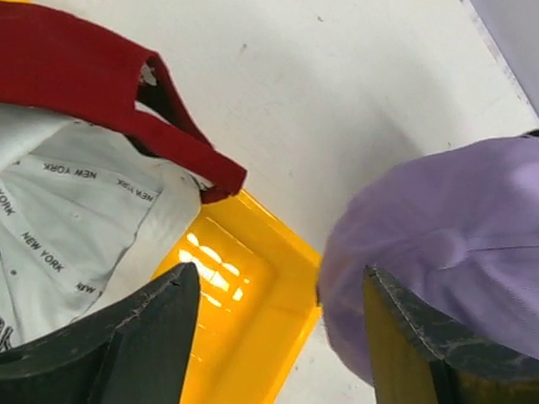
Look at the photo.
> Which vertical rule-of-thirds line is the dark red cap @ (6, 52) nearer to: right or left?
left
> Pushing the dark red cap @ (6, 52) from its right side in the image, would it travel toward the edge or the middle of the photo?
the edge
